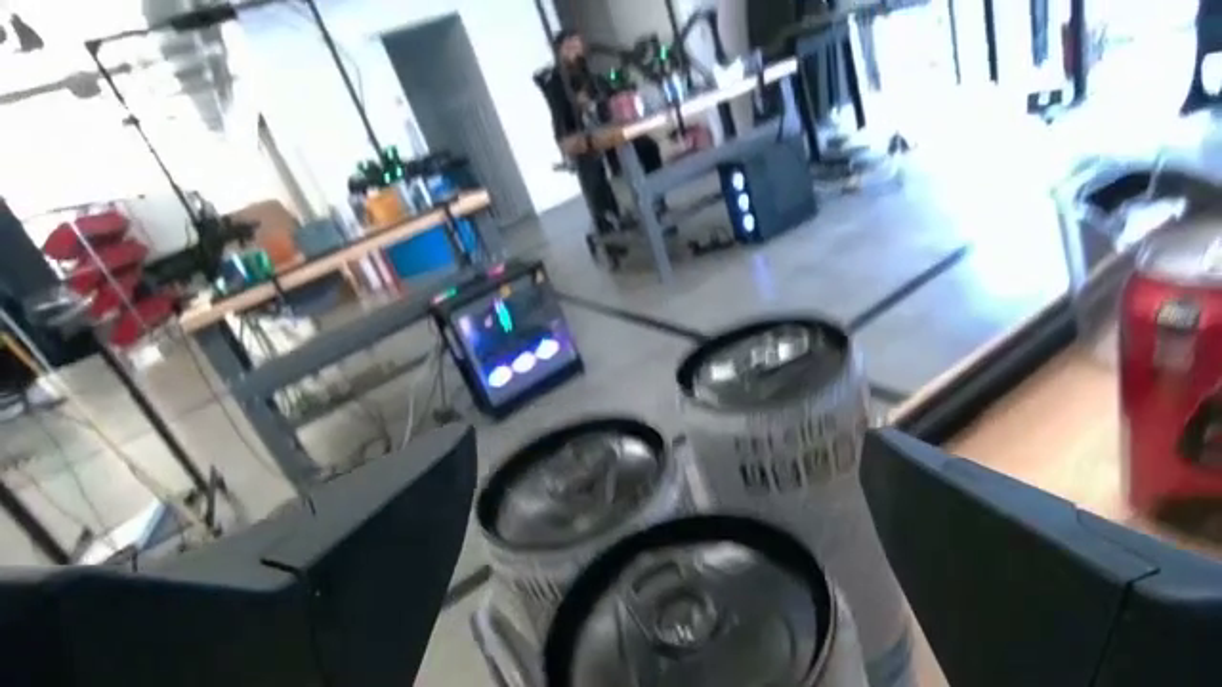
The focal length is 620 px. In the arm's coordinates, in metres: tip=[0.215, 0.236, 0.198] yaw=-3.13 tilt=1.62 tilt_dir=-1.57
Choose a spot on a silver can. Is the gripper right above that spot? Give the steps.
Silver can: pixel (707, 607)
Spot straight below the gripper: (714, 580)
Offset right in the image ~ -0.003 m
Offset up in the image ~ -0.006 m
Image right, in the arm's axes = (cos(yaw), sin(yaw)) = (cos(-3.13), sin(-3.13)) = (-1.000, -0.012)
Image up, in the arm's axes = (-sin(yaw), cos(yaw)) = (0.012, -1.000)
Move = offset right * image right + offset up * image up = -0.003 * (-1.000, -0.012) + (-0.006) * (0.012, -1.000) = (0.003, 0.006) m
New position = tip + move = (0.215, 0.236) + (0.003, 0.006) = (0.218, 0.242) m
Length of the move = sqrt(0.003**2 + 0.006**2) = 0.007 m
Lined up (within 0.02 m)? 0.007 < 0.02, so yes
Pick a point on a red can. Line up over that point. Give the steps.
Red can: pixel (1173, 289)
Spot straight below the gripper: (714, 580)
Offset right in the image ~ 0.183 m
Offset up in the image ~ 0.121 m
Image right, in the arm's axes = (cos(yaw), sin(yaw)) = (cos(-3.13), sin(-3.13)) = (-1.000, -0.012)
Image up, in the arm's axes = (-sin(yaw), cos(yaw)) = (0.012, -1.000)
Move = offset right * image right + offset up * image up = 0.183 * (-1.000, -0.012) + 0.121 * (0.012, -1.000) = (-0.182, -0.123) m
New position = tip + move = (0.215, 0.236) + (-0.182, -0.123) = (0.033, 0.113) m
Length of the move = sqrt((-0.182)**2 + (-0.123)**2) = 0.220 m
Lined up before moving (within 0.02 m)? 0.220 >= 0.02, so no
